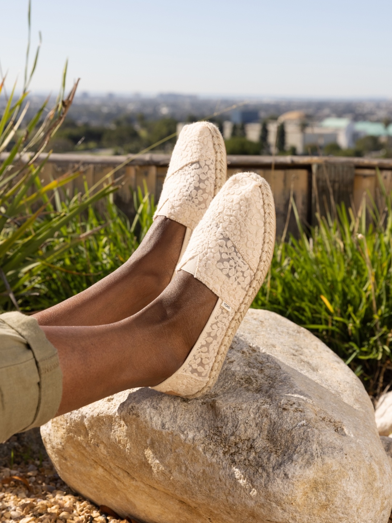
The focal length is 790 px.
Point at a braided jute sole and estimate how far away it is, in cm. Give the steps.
Location: (251, 288)
Edge pixels: (198, 397), (270, 188)
Apparent size = √((270 - 198)² + (397 - 188)²) = 221 px
True size ≈ 24.0 cm
Depth = focal length × true size / apparent size = 790 × 24.0 / 221 = 85.8 cm
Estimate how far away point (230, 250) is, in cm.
85.4
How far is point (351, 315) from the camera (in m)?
1.105
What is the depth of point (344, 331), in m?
1.111
